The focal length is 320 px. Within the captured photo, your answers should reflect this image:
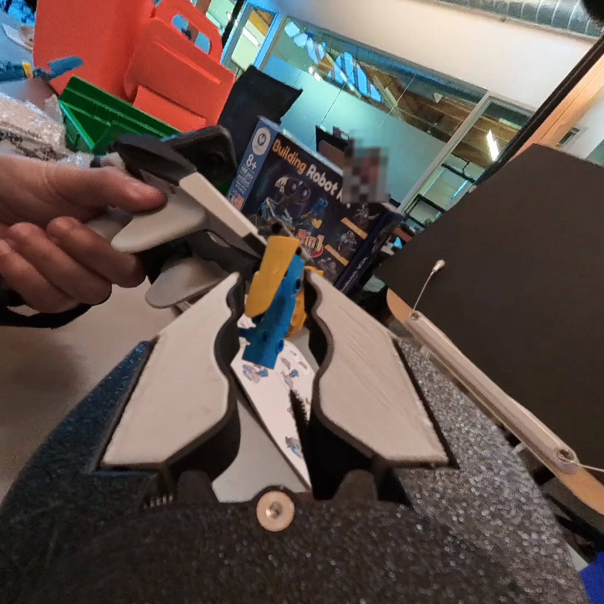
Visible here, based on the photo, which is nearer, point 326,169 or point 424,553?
point 424,553

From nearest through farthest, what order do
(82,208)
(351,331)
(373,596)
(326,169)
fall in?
1. (373,596)
2. (351,331)
3. (82,208)
4. (326,169)

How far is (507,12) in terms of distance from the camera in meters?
2.791

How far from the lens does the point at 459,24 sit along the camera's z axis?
12.059 feet

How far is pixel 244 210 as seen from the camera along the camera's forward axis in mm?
608

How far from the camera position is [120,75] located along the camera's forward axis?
0.618 m

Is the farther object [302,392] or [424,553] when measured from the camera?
[302,392]

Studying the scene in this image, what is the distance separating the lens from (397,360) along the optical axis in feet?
0.290

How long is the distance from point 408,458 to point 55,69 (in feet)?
1.889

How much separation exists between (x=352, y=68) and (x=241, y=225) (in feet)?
19.276

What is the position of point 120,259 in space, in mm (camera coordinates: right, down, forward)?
(-108, -25, 181)

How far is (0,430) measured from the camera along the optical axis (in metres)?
0.171

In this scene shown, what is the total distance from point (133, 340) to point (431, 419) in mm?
284

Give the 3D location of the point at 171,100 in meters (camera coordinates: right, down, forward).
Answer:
(-0.291, -0.442, 0.689)

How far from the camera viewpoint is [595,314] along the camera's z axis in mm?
357

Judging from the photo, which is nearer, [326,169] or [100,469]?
[100,469]

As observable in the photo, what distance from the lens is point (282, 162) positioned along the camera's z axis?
0.546 m

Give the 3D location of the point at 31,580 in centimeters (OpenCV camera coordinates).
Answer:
(-4.0, 4.1, 4.3)

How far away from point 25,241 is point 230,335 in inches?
5.76

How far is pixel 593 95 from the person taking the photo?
2.083 meters

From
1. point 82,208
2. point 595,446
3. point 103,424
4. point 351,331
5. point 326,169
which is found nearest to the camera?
point 103,424

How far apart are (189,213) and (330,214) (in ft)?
1.164

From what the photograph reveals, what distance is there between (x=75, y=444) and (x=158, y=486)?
0.067 feet
